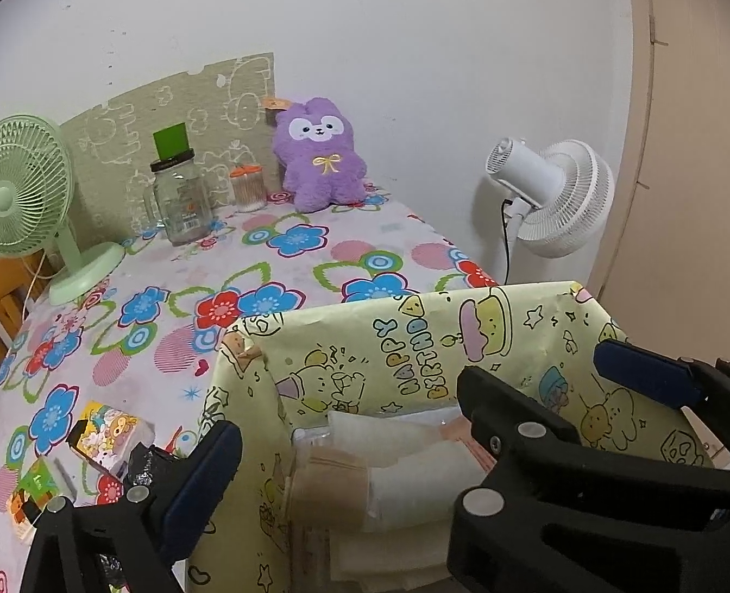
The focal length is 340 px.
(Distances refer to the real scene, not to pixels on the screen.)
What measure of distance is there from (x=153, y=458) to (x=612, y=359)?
0.243m

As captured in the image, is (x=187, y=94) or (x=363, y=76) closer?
(x=187, y=94)

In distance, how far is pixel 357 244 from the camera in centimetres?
41.1

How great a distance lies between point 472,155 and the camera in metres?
0.710

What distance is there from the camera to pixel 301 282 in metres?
0.351

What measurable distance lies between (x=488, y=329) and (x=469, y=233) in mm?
720

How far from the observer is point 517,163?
1.842 feet

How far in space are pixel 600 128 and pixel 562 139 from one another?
7.81 inches

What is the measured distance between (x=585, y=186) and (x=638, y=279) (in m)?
0.603

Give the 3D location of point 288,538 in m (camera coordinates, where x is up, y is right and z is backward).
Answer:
(-0.116, -0.039, -0.128)

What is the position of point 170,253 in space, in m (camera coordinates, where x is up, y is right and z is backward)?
(0.071, -0.294, -0.445)

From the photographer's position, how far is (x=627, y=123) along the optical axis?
0.751 m

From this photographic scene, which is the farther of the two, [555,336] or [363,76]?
[363,76]

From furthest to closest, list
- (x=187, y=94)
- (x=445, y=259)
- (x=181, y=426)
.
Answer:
(x=187, y=94), (x=445, y=259), (x=181, y=426)

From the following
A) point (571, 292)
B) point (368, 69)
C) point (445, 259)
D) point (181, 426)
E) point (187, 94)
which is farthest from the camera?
point (368, 69)

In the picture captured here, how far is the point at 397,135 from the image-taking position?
63.2cm

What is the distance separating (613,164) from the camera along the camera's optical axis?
84.8 centimetres

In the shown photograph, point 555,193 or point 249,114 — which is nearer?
point 249,114

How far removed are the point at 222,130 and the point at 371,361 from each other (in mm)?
549

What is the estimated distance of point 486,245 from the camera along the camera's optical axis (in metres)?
0.874

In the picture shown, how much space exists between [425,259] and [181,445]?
30.7 centimetres

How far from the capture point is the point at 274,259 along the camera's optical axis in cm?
39.4

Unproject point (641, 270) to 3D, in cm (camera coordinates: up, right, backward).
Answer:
(11.5, 90.5, -82.2)
